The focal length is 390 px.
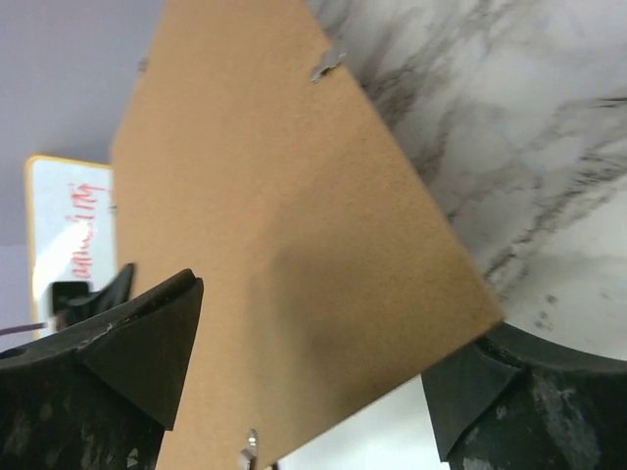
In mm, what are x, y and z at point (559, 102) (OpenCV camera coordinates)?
(144, -81, 225)

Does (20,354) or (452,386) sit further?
(452,386)

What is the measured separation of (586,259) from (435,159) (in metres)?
0.124

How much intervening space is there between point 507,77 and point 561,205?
0.090 m

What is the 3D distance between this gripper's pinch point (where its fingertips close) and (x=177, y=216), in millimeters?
153

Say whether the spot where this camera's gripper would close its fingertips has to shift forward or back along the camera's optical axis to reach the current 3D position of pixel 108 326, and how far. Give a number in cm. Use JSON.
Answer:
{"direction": "back", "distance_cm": 5.6}

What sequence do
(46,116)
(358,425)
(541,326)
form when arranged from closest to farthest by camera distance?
(541,326) → (358,425) → (46,116)

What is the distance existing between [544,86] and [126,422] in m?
0.269

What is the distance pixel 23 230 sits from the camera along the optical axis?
2.461 ft

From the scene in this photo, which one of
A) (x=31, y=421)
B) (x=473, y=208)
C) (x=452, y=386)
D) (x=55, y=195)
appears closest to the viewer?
(x=31, y=421)

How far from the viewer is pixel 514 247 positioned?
0.826 feet

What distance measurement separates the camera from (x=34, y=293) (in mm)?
653

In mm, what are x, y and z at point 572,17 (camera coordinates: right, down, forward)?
(147, -127, 218)

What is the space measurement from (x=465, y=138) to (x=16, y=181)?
2.293 feet

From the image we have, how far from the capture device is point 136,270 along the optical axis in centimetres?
33.0

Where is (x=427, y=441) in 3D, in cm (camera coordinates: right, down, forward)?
(9.3, 17.0, 31.8)

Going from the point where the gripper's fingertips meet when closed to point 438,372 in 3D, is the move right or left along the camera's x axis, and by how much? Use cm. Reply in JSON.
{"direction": "right", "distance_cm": 4.2}

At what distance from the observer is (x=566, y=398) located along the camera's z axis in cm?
5.5

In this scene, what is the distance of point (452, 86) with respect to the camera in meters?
0.280

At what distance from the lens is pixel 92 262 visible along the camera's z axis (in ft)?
2.112

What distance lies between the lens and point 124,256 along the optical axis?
1.192 ft

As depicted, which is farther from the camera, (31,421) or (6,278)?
(6,278)

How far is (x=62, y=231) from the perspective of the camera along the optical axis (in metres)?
0.625

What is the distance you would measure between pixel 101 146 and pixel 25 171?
119mm

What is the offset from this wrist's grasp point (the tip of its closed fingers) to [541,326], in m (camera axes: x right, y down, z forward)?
(0.148, 0.037, 0.092)

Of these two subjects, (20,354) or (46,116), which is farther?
(46,116)
